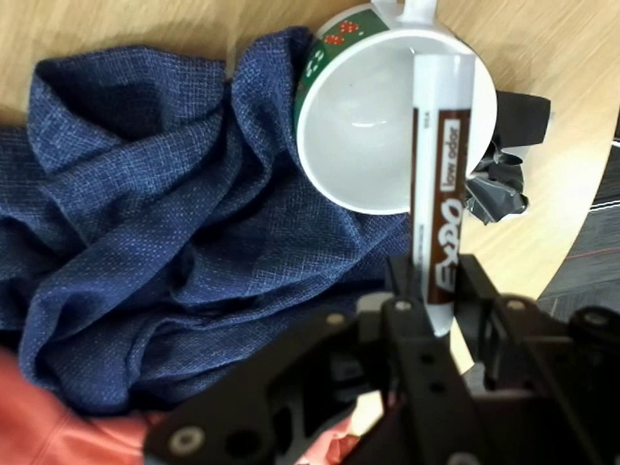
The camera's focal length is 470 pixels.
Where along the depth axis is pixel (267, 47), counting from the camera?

roughly 27.2 centimetres

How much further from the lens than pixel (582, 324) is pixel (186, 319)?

roughly 28.1 centimetres

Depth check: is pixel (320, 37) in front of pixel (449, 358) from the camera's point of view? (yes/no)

no

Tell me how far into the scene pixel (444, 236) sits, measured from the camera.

roughly 14.9 centimetres

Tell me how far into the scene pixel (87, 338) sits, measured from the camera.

roughly 39.1 centimetres

